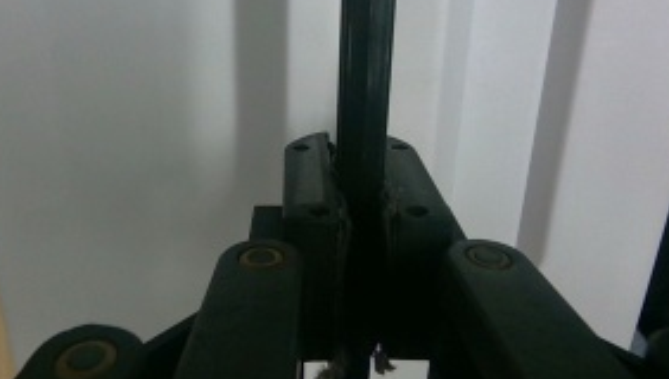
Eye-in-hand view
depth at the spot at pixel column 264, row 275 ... 7.1cm
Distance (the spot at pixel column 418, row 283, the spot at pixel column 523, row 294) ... 1.7cm
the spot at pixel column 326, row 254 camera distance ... 8.1cm
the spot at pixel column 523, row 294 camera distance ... 7.0cm
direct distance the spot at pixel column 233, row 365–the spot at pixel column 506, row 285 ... 3.7cm
